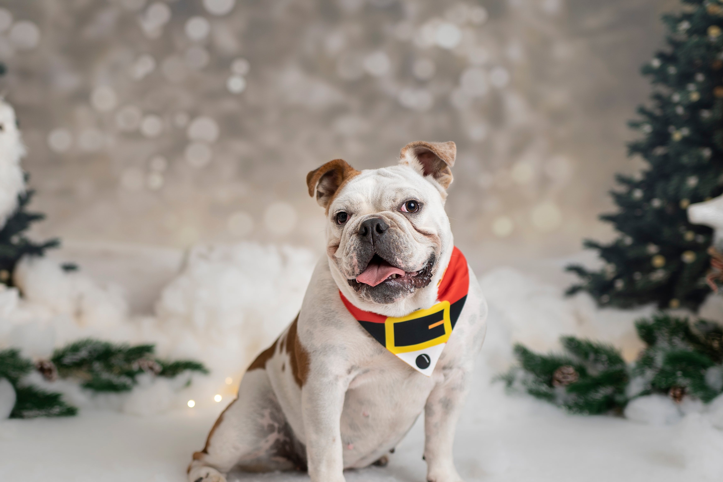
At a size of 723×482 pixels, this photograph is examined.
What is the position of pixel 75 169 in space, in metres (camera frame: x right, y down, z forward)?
(-1.56, -0.39, 3.99)

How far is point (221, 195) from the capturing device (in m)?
4.11

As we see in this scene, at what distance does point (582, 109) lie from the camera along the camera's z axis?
4.15 meters

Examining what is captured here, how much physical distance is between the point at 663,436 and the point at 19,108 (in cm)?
353

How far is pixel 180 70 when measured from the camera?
4088mm

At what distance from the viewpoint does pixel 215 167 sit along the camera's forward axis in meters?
4.11

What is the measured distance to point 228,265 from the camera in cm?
367

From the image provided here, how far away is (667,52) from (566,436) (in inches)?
84.0

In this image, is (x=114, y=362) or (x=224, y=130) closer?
(x=114, y=362)

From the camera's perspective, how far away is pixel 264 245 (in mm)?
3927

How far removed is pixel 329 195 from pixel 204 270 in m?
1.78

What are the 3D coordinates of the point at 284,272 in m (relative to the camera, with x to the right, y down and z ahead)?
(-0.39, 0.16, 3.73)

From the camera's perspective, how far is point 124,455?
97.3 inches

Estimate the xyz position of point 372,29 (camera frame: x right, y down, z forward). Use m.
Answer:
(0.06, -1.19, 4.17)

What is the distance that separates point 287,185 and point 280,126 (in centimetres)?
33

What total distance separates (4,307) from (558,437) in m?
2.62

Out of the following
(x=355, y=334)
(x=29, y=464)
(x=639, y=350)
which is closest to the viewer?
(x=355, y=334)

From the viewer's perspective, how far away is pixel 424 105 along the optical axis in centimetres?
418

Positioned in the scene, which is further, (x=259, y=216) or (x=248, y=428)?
(x=259, y=216)

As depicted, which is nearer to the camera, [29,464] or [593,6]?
[29,464]

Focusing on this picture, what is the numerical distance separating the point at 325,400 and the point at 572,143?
9.12 feet

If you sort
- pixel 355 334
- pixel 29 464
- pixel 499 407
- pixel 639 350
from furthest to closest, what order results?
pixel 639 350
pixel 499 407
pixel 29 464
pixel 355 334

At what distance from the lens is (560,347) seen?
11.8 ft
